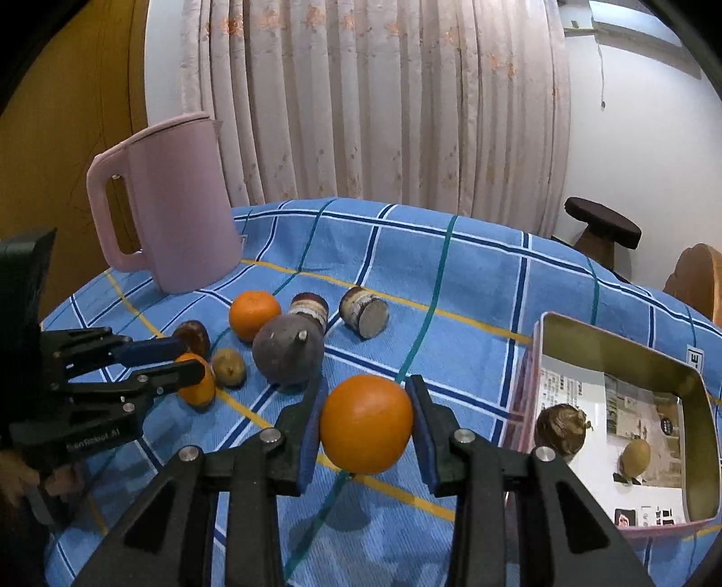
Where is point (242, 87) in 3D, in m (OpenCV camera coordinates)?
(-0.381, -0.699, 0.594)

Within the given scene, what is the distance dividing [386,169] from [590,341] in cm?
107.7

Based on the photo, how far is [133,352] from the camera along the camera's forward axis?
0.462 feet

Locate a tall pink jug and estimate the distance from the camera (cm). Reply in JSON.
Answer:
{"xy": [176, 203], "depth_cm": 24.4}

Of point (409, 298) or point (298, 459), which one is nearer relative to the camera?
point (298, 459)

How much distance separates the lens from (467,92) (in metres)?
0.926

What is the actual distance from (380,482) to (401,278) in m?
0.188

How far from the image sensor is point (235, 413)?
171 millimetres

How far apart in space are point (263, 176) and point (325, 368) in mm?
865

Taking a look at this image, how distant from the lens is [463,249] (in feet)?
0.813

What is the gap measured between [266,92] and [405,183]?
70.5 cm

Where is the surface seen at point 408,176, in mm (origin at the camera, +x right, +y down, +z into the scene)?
(196, -591, 1108)

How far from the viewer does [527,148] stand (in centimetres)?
134.7

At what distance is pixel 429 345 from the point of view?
217 millimetres

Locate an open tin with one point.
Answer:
[609,343]

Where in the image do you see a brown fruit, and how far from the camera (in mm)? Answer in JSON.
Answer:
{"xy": [561, 429], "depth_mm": 125}

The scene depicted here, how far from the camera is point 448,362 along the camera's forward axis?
0.204m

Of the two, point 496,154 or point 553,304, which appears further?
point 496,154

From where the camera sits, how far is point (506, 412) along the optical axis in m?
0.165
